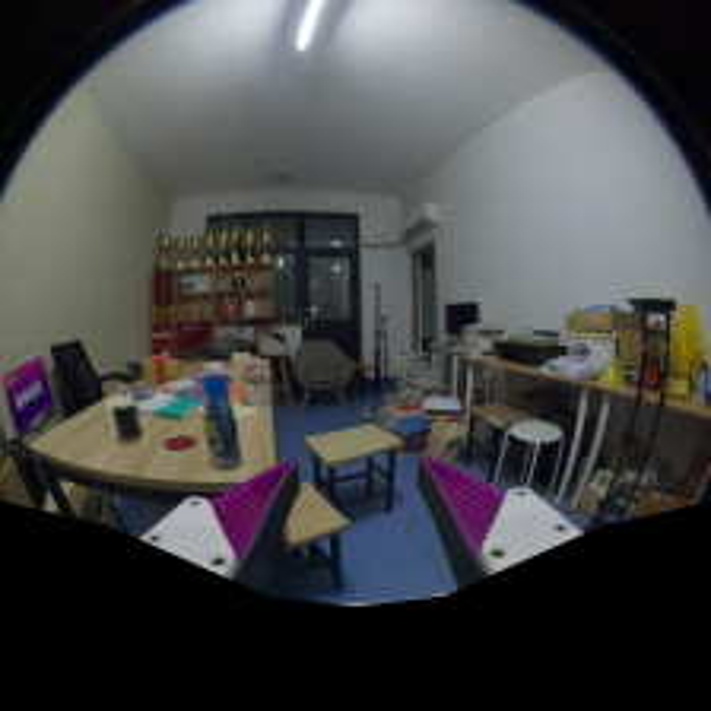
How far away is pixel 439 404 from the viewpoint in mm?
2179

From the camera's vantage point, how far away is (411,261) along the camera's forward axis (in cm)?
416.0

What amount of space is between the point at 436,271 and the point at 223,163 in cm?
300.5

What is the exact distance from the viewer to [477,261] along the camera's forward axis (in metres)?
2.49

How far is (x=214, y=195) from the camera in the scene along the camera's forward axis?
3158mm

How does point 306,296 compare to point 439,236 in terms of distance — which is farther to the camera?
point 306,296

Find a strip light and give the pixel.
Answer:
(309, 23)

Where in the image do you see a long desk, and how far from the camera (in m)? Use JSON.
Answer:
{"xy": [588, 382], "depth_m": 1.011}

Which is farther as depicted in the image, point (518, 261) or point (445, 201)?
point (445, 201)

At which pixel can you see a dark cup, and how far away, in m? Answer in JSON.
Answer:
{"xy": [128, 420], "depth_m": 0.510}

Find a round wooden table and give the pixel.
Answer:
(122, 455)

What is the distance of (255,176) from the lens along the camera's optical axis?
2902mm

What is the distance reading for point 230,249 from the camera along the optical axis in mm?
3229

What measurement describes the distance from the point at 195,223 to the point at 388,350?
3.54 metres

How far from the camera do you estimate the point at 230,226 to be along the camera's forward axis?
3346mm

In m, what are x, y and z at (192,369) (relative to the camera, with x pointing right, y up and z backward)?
(-0.980, -0.094, -1.436)

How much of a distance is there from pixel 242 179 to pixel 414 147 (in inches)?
87.35

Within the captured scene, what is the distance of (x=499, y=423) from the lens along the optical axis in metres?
1.46

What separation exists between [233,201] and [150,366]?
325.6cm

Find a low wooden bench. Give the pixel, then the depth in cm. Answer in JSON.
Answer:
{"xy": [353, 452], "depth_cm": 121.7}

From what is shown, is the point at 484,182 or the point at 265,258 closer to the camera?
the point at 484,182

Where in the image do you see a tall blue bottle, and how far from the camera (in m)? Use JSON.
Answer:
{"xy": [220, 414], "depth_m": 0.480}

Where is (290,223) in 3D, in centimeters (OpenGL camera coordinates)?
(-96.8, 188.5, -362.7)
